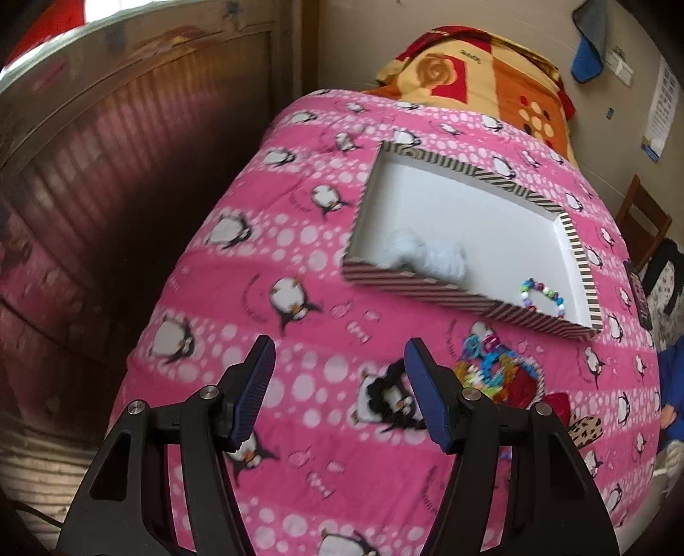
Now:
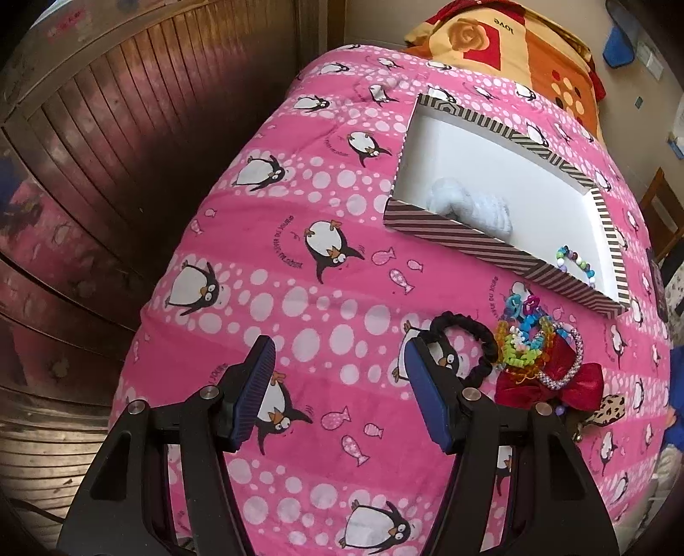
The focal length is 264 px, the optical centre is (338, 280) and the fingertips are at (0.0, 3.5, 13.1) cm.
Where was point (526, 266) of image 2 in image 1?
[485, 307]
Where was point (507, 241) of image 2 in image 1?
[462, 286]
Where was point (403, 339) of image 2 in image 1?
[360, 386]
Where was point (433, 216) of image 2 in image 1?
[386, 270]
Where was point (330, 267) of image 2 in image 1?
[292, 322]
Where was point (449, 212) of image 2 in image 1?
[401, 265]
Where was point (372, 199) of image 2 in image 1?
[332, 254]
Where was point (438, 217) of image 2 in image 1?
[391, 270]
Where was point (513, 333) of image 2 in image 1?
[471, 373]
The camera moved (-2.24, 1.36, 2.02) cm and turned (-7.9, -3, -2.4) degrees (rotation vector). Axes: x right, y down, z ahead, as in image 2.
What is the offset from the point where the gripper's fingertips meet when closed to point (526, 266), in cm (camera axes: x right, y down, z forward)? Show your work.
Match in image 1: (485, 307)
Lens distortion: too large to triangulate
Depth ~ 19.5 cm
Right of the camera ~ 17.1 cm
Down from the camera ~ -1.2 cm
From the fingertips = (right, down, depth) - fingertips = (17.1, -1.2, 19.5) - (0.0, 3.5, 13.1) = (17.1, -4.7, 6.4) cm
Between the fingers? no
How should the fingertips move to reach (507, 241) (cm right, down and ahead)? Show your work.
Match in image 1: (462, 286)
Lens distortion: too large to triangulate
Depth ~ 19.5 cm
Right of the camera ~ 14.8 cm
Down from the camera ~ -3.4 cm
From the fingertips = (right, down, depth) - fingertips = (14.8, -3.4, 19.5) - (0.0, 3.5, 13.1) = (14.8, -6.9, 6.4) cm
Between the fingers? no
